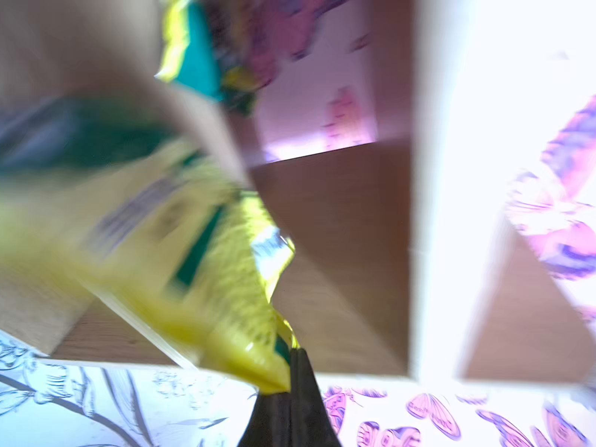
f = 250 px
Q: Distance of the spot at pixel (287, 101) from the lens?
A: 33.7 centimetres
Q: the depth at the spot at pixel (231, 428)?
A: 48.3 centimetres
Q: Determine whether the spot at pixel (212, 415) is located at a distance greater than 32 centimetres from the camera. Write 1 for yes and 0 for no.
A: 1
